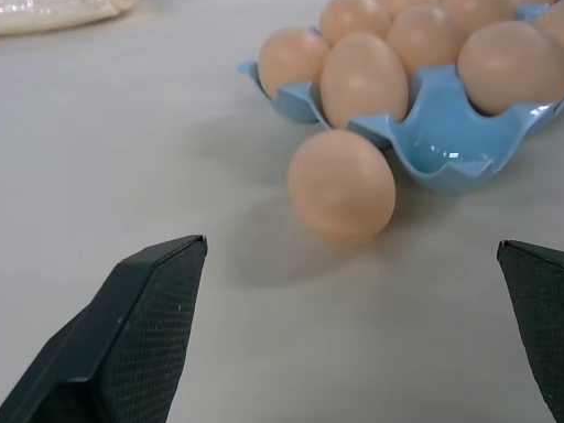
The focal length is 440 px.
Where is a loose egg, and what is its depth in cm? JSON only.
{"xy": [342, 183], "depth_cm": 15.5}
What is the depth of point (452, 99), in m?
0.191
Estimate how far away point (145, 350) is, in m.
0.068
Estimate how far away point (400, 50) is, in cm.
20.4
